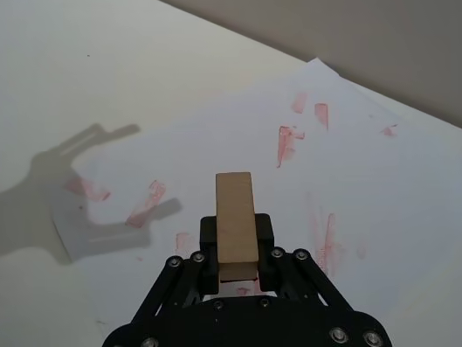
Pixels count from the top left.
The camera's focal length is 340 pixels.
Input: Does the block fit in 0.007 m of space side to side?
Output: No.
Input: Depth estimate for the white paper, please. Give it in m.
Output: 0.279 m.
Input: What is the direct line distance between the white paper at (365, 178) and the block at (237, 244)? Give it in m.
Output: 0.167 m.
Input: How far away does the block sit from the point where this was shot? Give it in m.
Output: 0.152 m.
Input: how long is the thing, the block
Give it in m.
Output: 0.050 m.
